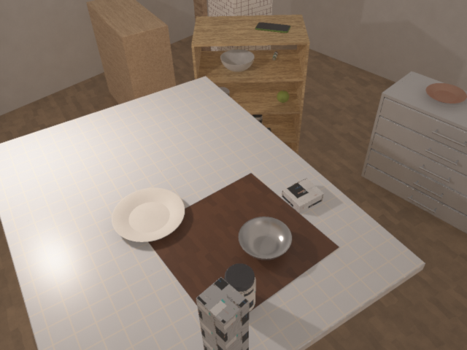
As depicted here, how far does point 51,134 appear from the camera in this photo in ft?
4.642

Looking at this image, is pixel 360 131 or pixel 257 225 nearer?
pixel 257 225

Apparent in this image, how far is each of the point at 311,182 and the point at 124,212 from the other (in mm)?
521

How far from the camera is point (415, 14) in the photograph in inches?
116.10

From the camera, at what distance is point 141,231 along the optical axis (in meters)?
1.086

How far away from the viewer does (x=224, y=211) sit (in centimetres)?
113.6

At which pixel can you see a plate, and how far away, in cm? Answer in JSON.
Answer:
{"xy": [148, 214], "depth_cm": 112.9}

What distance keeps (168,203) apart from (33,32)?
8.151 feet

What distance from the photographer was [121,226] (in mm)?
1089

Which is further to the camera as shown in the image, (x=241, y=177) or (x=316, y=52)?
(x=316, y=52)

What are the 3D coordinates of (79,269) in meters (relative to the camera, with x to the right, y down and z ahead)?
(-0.372, 0.229, 1.011)

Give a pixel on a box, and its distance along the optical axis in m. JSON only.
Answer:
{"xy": [303, 195], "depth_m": 1.139}

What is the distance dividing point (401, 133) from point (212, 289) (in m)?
1.756

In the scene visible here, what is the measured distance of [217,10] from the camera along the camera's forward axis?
7.235 feet

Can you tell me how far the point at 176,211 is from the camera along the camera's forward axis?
1125 mm

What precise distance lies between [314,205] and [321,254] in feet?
0.547

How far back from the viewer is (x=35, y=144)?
4.513 ft

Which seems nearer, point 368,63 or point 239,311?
point 239,311

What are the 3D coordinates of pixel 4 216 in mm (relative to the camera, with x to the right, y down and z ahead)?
(-628, 115, 1143)
